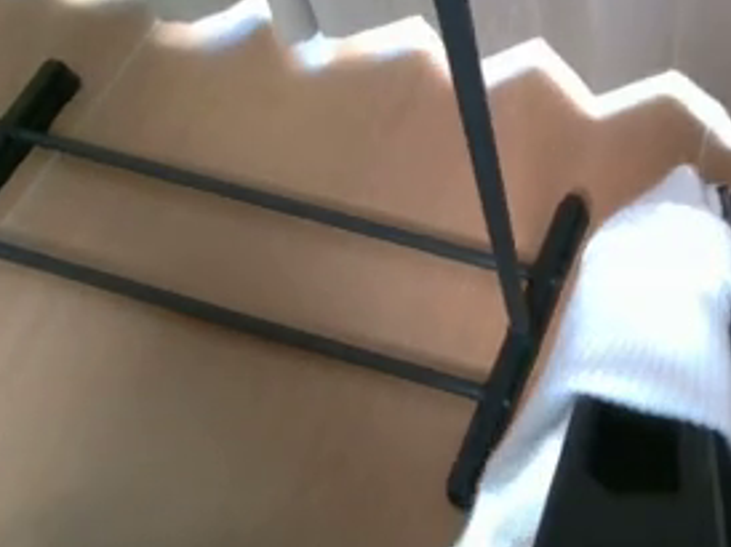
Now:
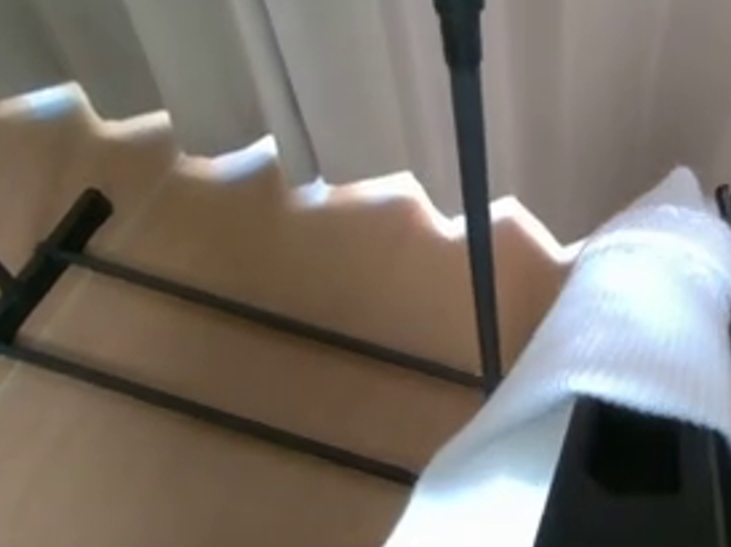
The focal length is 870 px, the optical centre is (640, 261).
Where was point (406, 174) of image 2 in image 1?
[418, 20]
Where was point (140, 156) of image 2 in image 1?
[109, 21]
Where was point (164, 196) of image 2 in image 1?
[138, 63]
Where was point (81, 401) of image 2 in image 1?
[48, 295]
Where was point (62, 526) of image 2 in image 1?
[28, 435]
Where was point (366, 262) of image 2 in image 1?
[368, 133]
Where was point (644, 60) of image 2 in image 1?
out of view
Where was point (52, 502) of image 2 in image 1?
[16, 408]
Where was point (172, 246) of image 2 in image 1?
[147, 122]
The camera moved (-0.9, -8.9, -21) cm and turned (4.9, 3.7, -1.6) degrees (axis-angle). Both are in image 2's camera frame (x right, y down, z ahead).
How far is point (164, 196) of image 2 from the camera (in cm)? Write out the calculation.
Same point in image 1: (138, 63)
Lens distortion: small
Corrected for the turn = (138, 63) rotated by (-4.9, -3.7, 1.6) degrees = (74, 119)
Shift in x = 74 - 164 = -90 px
Pixels from centre = 74 - 640 = -566 px
Depth = (focal length × move right - pixels from centre × move ahead) / shift = (870 × (-0.9) - (-566) × (-21)) / (-90) = (-783 - 11886) / (-90) = -12669 / (-90) = 140.8 cm
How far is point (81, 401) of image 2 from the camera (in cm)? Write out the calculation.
Same point in image 1: (48, 295)
Lens distortion: too large to triangulate
Depth ≈ 121.5 cm
